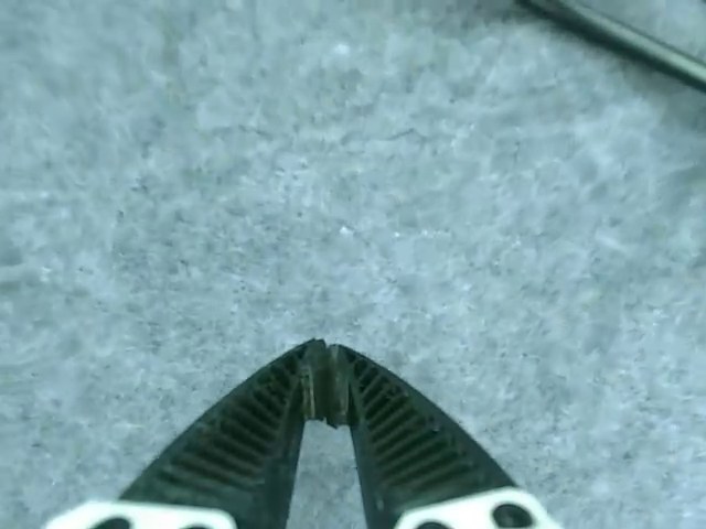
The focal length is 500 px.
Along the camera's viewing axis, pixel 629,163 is 0.117m out.
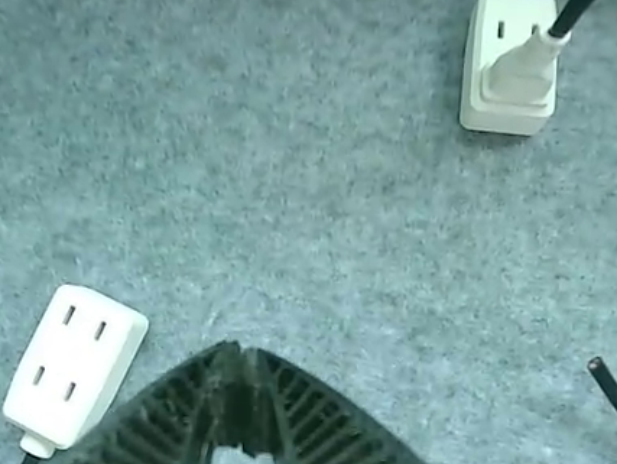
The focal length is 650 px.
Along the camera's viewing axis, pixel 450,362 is 0.227m out.
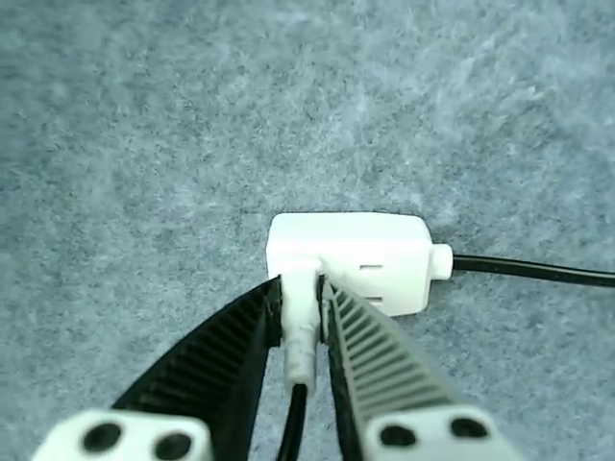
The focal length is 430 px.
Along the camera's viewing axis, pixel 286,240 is 0.128m out.
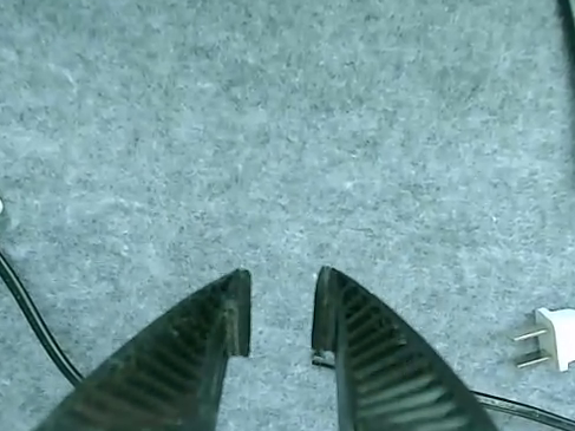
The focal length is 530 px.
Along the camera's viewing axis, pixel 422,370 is 0.097m out.
